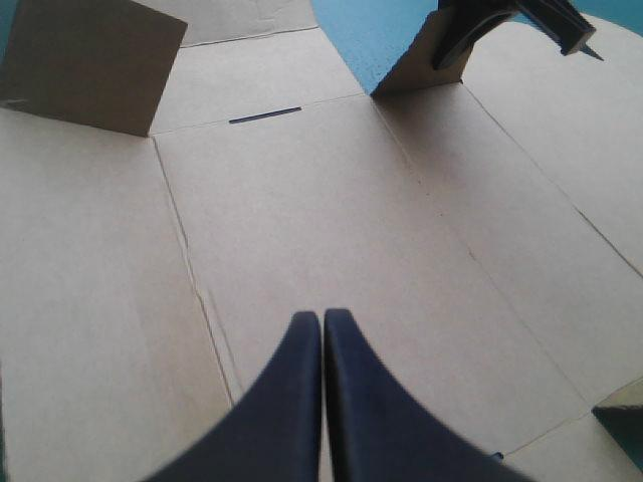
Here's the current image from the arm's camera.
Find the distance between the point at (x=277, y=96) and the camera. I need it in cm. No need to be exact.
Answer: 49 cm
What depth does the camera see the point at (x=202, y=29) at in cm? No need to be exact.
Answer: 57 cm
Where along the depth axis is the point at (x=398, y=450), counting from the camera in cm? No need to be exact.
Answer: 6 cm
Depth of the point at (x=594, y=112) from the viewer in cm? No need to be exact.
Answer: 52 cm
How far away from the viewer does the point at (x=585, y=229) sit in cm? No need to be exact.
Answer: 40 cm
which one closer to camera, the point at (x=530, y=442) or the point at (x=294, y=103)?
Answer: the point at (x=530, y=442)
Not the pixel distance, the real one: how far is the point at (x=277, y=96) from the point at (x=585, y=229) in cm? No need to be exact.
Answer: 30 cm
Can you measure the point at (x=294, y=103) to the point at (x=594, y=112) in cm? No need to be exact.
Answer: 31 cm
